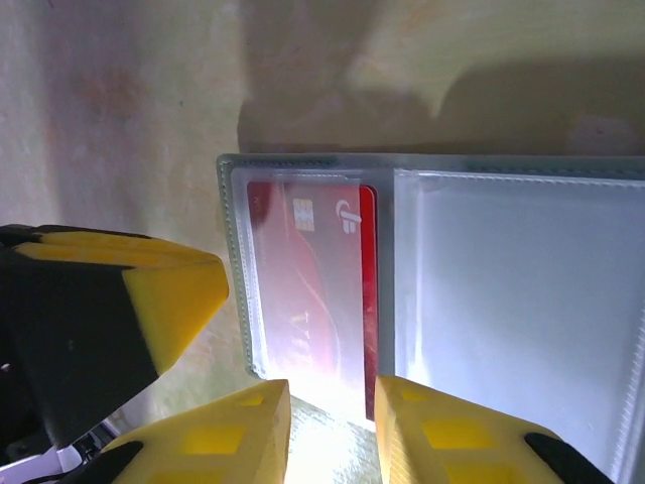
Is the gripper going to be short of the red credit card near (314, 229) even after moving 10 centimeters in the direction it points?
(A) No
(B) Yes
A

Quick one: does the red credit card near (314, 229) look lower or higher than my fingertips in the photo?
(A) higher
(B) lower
A

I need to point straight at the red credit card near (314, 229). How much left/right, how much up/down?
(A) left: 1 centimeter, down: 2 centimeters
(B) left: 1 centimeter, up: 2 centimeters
B

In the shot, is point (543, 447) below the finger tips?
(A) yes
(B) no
A

